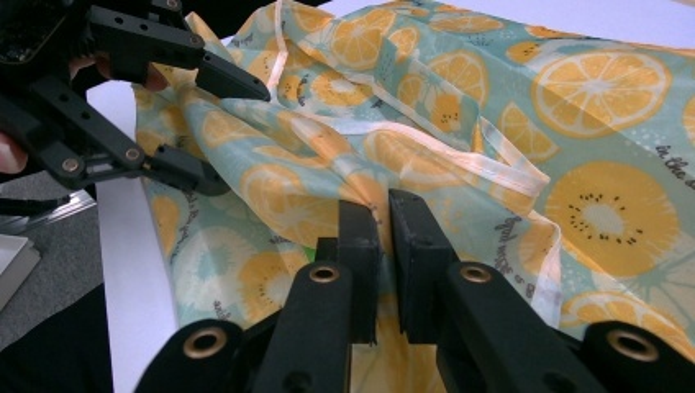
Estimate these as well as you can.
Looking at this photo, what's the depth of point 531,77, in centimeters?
About 17.2cm from the camera.
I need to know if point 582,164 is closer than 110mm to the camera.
no
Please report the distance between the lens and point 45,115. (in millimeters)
151mm from the camera.
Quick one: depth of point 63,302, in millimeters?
It's about 1011mm away.
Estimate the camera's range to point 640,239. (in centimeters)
I'd say 13.9cm.
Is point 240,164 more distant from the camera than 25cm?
no
